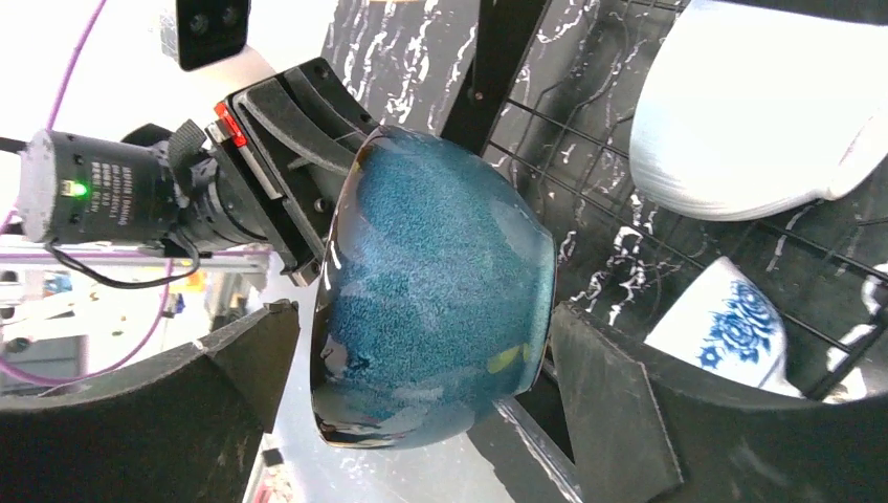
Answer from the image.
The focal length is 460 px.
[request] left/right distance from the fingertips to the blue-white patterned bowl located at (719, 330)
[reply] 0.118 m right
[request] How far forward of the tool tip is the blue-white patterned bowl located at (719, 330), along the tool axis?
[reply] 0.009 m
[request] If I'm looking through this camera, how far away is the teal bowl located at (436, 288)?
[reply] 0.128 m
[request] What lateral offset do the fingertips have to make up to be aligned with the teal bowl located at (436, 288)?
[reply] 0.005 m right
